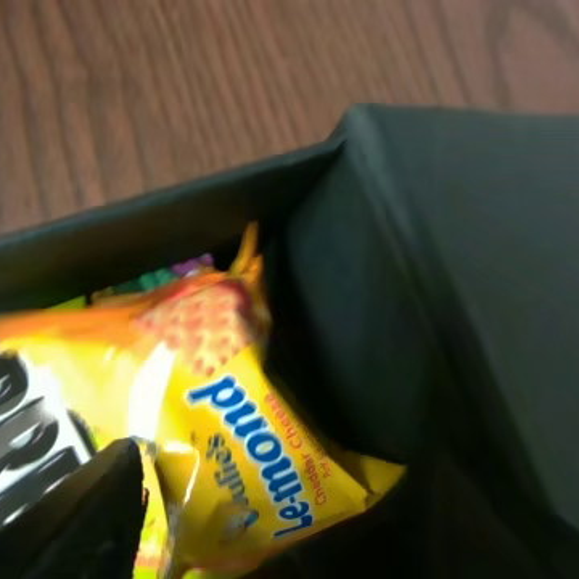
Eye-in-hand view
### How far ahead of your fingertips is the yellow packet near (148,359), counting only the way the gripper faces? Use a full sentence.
Counting only the direction the gripper points, the yellow packet near (148,359) is ahead of the jaw tips by 1.2 cm.

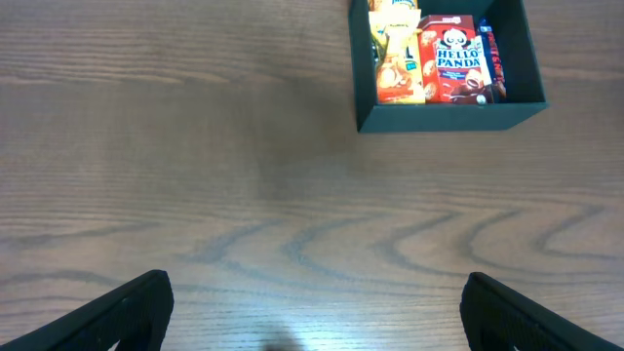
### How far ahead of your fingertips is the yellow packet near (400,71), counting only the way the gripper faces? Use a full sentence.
Counting only the direction the gripper points, the yellow packet near (400,71) is ahead of the jaw tips by 33.0 cm.

